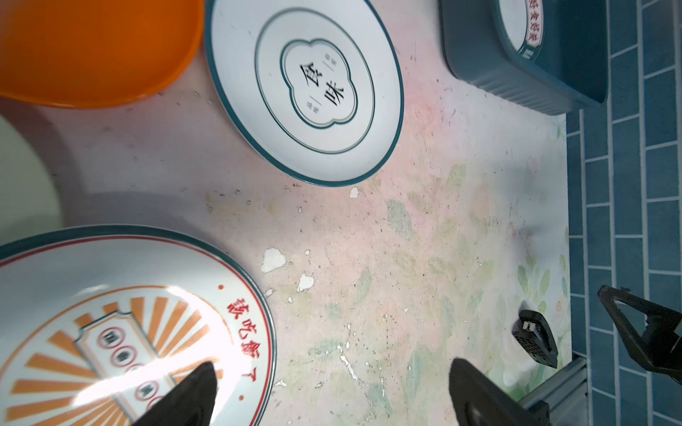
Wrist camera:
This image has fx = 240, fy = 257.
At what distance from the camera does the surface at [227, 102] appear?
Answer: Estimated at 0.165 m.
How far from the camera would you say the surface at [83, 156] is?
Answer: Estimated at 0.143 m.
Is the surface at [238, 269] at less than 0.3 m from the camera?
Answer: Yes.
